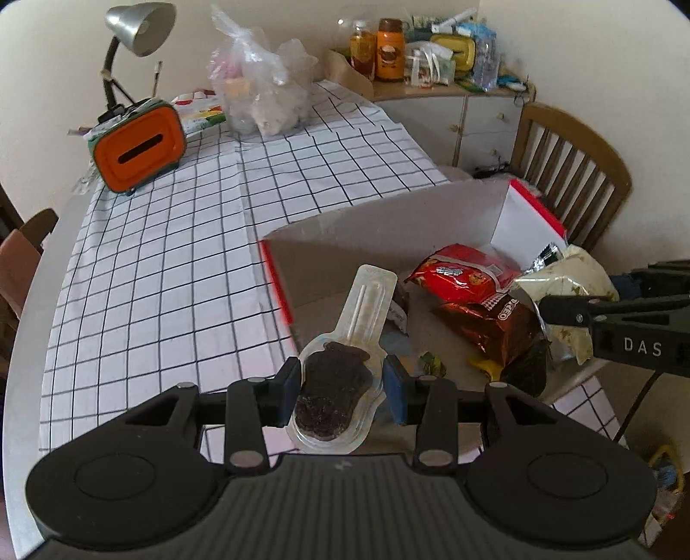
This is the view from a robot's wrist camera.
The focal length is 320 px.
1. the depth at the surface at (520, 113)? Roughly is fine.
0.82 m
2. Tell me how far into the scene the surface at (194, 248) sits, measured from the camera. Roughly is fine.
0.42 m
3. Would you say the surface at (537, 188) lies more than 1.7 m from where the camera is? Answer yes or no.
no
